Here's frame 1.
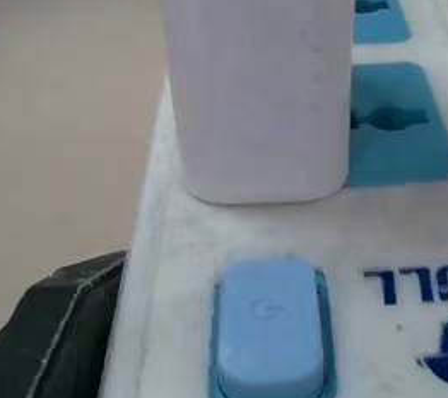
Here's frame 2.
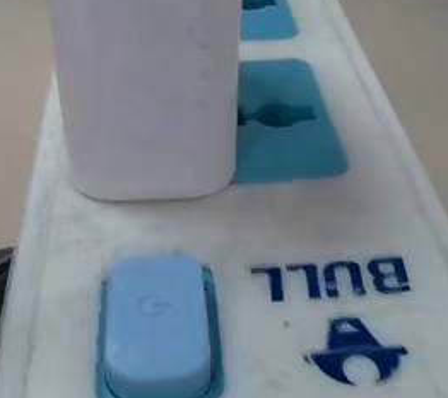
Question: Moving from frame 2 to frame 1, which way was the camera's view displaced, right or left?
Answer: left

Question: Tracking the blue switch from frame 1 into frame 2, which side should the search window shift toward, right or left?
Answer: left

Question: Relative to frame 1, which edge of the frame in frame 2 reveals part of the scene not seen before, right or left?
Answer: right

